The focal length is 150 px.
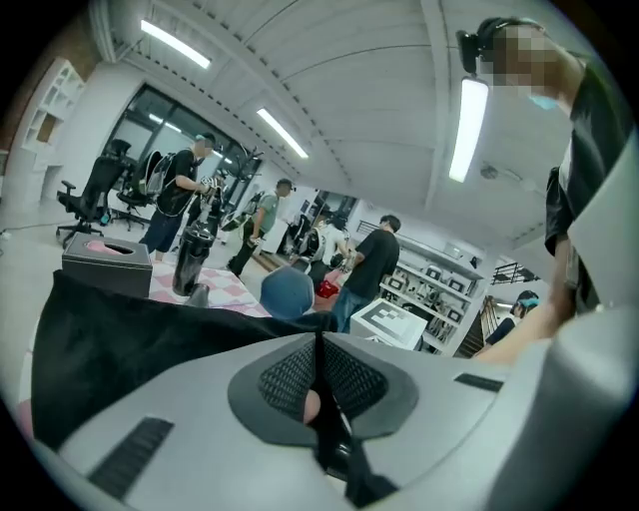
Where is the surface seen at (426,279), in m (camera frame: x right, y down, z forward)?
(1.742, 0.351, 2.099)

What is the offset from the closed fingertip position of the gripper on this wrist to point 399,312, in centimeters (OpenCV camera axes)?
(8.0, 0.6, 3.6)

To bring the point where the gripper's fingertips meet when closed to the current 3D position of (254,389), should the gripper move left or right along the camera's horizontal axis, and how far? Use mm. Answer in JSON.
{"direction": "left", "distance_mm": 33}

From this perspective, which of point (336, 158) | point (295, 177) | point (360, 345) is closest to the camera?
point (360, 345)

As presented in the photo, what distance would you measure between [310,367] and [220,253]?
3524 mm

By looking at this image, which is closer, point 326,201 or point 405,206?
point 405,206

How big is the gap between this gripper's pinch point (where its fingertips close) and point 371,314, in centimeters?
5.9

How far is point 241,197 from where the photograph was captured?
140.64 inches

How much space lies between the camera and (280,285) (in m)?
1.15

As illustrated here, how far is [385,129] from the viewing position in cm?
154.9

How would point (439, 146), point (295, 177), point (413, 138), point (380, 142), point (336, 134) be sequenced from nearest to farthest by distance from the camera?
point (439, 146)
point (413, 138)
point (380, 142)
point (336, 134)
point (295, 177)

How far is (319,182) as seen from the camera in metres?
3.96

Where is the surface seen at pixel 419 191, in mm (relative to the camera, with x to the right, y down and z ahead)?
(1873, -1229, 2334)

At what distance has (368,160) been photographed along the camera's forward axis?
2357 mm

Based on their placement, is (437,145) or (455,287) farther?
(455,287)

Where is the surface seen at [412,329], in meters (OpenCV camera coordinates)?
(0.090, 0.068, 0.122)

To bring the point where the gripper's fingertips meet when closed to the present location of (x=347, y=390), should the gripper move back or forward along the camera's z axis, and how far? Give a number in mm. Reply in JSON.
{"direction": "back", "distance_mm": 36}

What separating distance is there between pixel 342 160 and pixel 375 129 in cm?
114.5

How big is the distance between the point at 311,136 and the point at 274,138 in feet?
4.19

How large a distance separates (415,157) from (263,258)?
3705mm

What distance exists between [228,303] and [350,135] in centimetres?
271.8

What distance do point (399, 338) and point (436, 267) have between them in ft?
8.76

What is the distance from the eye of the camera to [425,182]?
203.7 centimetres

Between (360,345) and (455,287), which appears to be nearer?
(360,345)

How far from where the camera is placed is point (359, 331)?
0.13 metres

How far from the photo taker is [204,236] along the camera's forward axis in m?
0.33

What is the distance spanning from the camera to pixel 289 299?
114.4cm
